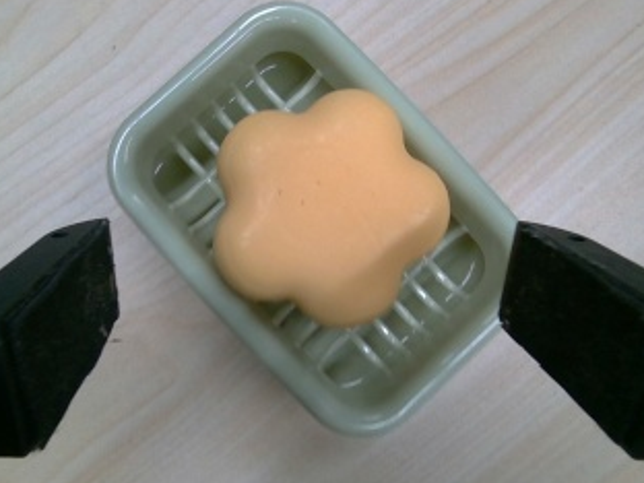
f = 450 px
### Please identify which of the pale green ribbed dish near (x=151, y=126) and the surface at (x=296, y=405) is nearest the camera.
The pale green ribbed dish near (x=151, y=126).

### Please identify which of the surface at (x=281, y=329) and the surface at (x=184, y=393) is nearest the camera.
The surface at (x=281, y=329).

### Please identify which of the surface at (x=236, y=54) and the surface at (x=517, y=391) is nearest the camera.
The surface at (x=236, y=54).

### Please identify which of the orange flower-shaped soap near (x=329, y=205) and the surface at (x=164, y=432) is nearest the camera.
The orange flower-shaped soap near (x=329, y=205).

